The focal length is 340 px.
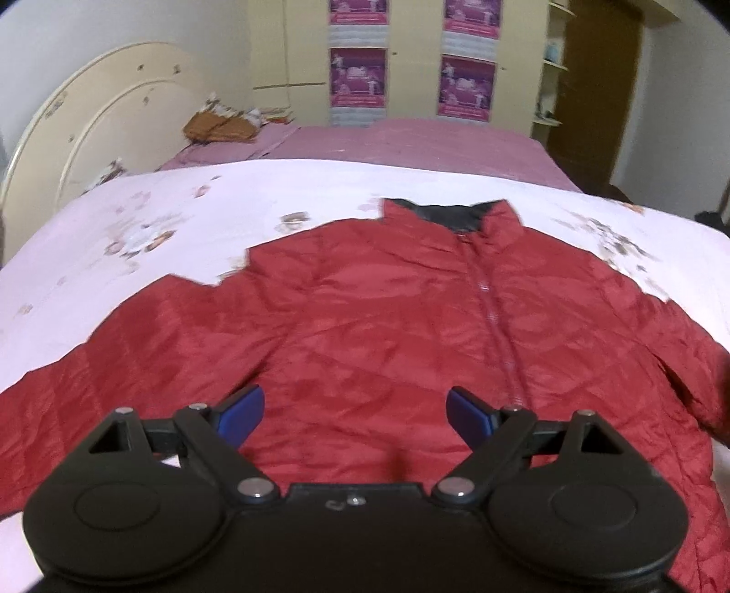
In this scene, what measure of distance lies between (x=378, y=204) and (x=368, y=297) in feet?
0.687

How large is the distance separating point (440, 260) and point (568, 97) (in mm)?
2909

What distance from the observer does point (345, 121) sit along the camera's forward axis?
6.841 ft

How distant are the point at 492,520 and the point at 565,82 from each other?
3.147 metres

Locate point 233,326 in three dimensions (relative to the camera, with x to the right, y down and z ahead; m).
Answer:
(-0.100, 0.010, 0.258)

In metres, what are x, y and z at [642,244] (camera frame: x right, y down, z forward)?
(0.488, -0.120, 0.425)

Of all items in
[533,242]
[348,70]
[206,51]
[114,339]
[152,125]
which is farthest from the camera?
[348,70]

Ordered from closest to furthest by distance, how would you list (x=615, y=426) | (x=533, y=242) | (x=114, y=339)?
(x=615, y=426) → (x=114, y=339) → (x=533, y=242)

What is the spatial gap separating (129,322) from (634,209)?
0.871 meters

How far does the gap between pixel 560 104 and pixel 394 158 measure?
6.703 feet

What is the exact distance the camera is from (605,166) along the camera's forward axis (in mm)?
2338

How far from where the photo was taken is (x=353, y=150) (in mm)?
1359

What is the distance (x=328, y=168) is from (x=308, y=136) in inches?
49.96

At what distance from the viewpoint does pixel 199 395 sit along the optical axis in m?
0.212

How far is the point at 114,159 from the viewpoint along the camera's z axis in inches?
35.88

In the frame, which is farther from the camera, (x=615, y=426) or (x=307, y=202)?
(x=307, y=202)

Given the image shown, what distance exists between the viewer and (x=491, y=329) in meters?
0.279

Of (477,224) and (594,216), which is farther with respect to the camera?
(594,216)

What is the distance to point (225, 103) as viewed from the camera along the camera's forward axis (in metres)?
1.604

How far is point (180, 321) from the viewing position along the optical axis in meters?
0.244

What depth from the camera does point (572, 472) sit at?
0.192 ft

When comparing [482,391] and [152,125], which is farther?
[152,125]

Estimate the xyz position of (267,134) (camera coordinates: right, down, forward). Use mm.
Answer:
(-482, -936, 1555)
